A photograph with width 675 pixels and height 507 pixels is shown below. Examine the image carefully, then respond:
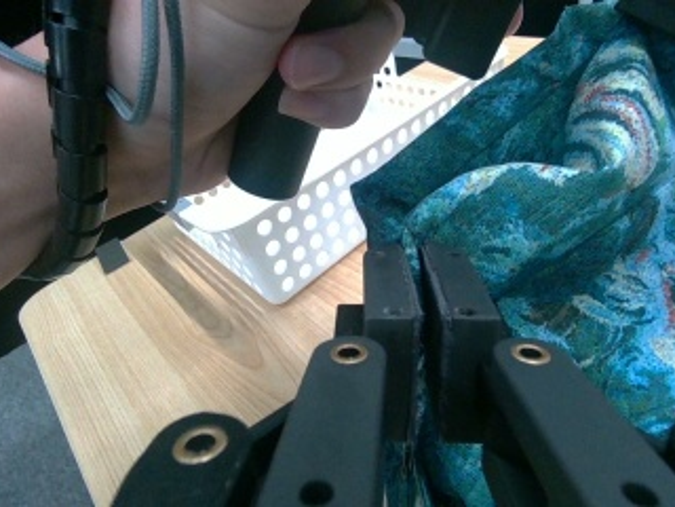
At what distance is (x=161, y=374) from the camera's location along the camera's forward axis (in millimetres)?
278

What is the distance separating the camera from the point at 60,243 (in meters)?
0.13

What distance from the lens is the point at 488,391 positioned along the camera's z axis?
0.224 ft

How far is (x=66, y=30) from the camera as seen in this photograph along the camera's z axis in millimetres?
100

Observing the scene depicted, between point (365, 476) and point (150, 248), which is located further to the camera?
point (150, 248)

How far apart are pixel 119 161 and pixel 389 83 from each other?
37.1cm

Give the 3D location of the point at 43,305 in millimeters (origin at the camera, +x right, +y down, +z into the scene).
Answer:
(-224, 40, 366)

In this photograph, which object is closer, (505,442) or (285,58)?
(505,442)

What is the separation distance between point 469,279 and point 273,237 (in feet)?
0.62

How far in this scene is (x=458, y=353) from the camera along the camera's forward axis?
0.239ft

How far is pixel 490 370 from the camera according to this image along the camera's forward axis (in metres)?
0.07

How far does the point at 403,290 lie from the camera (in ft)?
0.28

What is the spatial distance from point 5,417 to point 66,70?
134.2 centimetres

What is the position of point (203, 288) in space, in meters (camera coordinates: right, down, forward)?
(-0.093, 0.024, 0.329)

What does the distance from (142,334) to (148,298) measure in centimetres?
3.6

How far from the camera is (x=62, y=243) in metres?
0.13

